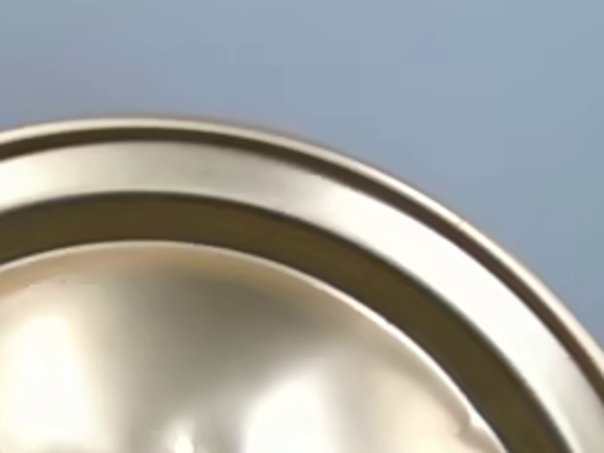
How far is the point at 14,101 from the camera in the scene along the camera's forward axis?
245 millimetres

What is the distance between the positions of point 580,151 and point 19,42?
17.1cm

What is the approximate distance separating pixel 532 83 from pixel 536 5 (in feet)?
0.073

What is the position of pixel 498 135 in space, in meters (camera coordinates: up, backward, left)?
(0.027, -0.279, -0.059)

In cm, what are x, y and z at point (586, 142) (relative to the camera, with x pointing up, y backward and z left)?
(2.5, -28.5, -8.7)

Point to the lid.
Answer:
[147,367]

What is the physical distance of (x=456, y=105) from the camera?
10.72 inches

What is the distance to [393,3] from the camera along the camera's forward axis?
257mm

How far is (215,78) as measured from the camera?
254mm

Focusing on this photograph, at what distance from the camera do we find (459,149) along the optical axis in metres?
0.278

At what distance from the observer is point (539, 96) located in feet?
0.906

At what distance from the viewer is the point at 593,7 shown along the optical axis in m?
0.268

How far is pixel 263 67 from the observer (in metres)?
0.255

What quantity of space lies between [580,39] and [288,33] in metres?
0.086
